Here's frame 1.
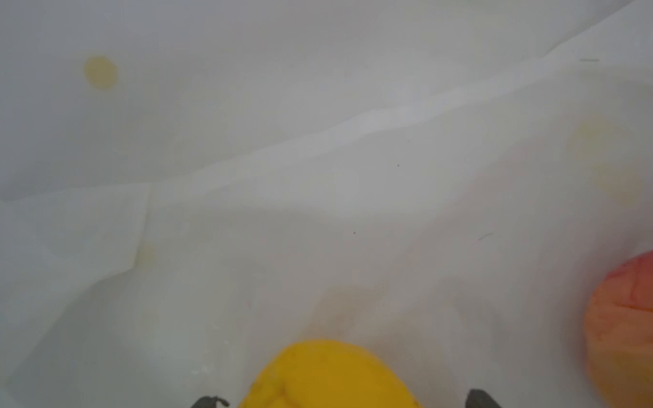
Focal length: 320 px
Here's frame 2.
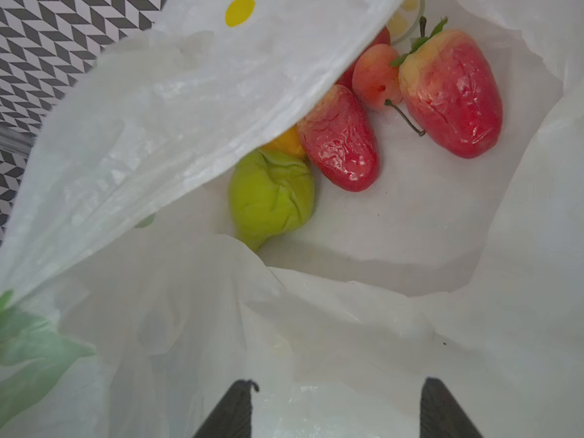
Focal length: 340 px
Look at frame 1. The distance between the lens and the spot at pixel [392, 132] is 13 centimetres.
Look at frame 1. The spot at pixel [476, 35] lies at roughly 14 centimetres from the camera.
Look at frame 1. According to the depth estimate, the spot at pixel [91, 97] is 13 centimetres from the camera.
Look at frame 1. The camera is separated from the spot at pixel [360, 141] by 13 centimetres.
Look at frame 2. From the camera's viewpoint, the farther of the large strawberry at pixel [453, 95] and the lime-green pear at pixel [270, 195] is the lime-green pear.
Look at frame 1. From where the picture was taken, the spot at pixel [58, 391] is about 11 centimetres away.
